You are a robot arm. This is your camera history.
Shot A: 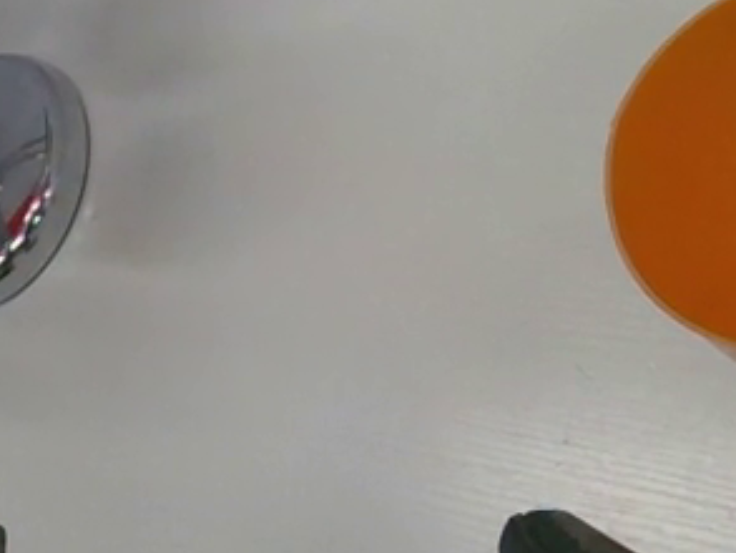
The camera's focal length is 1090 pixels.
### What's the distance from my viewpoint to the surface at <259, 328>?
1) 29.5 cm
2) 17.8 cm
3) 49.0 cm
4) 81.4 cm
3) 49.0 cm

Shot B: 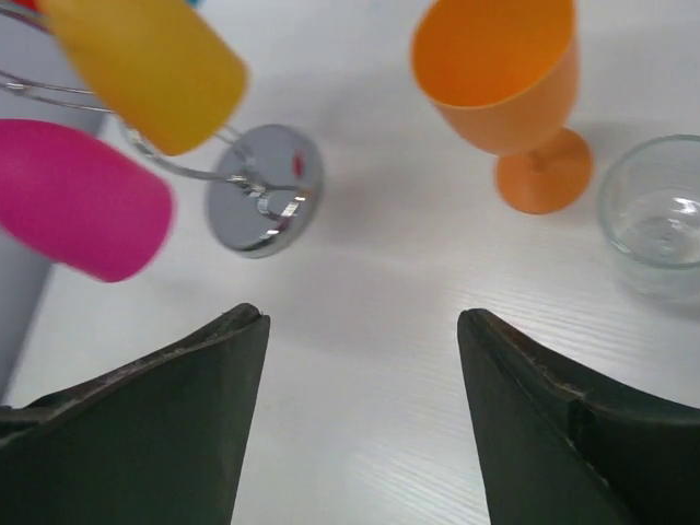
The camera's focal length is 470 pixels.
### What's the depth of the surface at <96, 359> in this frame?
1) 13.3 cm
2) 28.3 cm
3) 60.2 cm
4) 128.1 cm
3) 60.2 cm

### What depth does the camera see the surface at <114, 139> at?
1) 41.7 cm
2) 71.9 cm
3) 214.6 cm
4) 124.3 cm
2) 71.9 cm

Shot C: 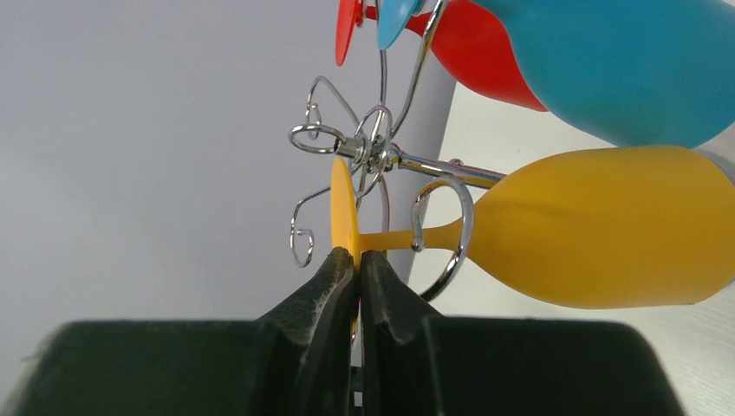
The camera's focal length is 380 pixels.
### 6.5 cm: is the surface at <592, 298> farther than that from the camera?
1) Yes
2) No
1) Yes

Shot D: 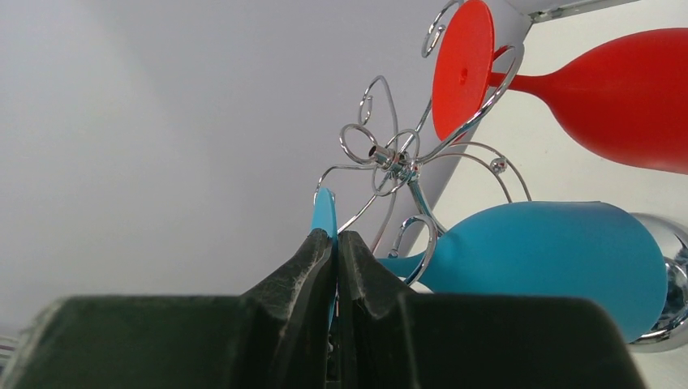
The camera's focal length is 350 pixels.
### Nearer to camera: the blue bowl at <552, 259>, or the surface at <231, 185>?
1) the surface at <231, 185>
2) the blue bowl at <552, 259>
2) the blue bowl at <552, 259>

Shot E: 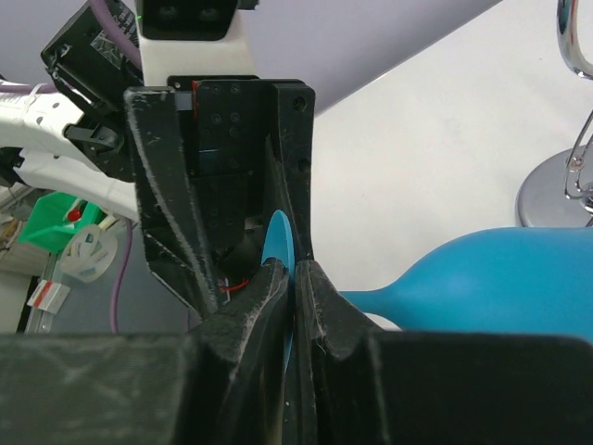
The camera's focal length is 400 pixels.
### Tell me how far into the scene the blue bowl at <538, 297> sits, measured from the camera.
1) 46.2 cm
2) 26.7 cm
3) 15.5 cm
3) 15.5 cm

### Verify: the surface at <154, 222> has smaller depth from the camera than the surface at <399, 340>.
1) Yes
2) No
2) No

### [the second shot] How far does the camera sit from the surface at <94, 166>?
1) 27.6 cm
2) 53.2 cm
1) 27.6 cm

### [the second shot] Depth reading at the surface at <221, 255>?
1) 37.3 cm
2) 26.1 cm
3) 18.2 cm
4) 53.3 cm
4) 53.3 cm

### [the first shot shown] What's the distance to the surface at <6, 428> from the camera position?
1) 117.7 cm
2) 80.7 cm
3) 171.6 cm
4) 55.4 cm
4) 55.4 cm

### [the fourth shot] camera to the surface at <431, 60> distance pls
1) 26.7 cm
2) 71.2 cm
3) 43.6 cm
2) 71.2 cm

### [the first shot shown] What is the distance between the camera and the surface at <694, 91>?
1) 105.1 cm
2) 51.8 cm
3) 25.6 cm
3) 25.6 cm

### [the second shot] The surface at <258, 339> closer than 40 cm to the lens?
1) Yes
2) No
1) Yes

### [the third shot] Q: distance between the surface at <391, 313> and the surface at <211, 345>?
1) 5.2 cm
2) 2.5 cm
1) 5.2 cm

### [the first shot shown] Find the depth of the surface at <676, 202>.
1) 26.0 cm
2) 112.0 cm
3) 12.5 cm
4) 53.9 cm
1) 26.0 cm

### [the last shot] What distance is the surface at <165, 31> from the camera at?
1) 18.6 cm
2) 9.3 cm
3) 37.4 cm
1) 18.6 cm

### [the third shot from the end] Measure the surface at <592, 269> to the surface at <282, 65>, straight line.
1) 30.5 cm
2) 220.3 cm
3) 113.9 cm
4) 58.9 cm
4) 58.9 cm

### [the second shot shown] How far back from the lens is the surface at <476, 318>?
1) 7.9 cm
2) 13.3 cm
2) 13.3 cm

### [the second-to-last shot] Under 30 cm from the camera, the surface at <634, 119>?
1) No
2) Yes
2) Yes

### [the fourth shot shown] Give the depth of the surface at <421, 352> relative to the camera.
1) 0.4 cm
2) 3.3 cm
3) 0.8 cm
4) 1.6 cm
2) 3.3 cm

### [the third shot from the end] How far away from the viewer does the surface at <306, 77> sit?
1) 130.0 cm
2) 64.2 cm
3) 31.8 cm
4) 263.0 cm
2) 64.2 cm

